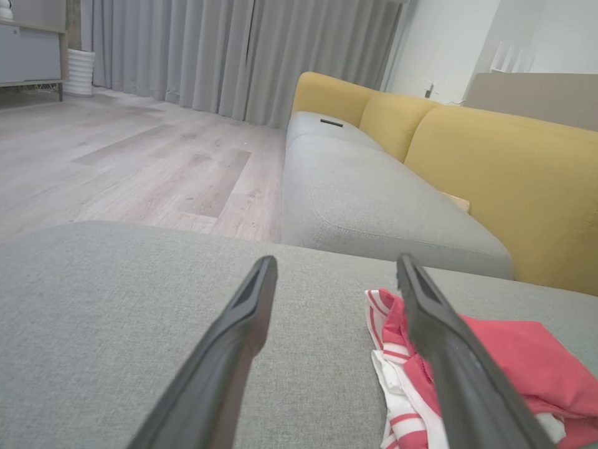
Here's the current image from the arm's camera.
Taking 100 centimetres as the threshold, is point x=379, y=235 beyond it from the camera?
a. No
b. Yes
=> a
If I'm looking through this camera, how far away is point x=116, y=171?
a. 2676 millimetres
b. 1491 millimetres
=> b
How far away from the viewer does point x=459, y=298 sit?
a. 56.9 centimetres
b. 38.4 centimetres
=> b
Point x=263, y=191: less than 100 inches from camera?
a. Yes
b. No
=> a
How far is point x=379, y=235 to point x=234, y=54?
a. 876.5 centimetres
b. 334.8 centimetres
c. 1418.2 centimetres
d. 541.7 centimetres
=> b
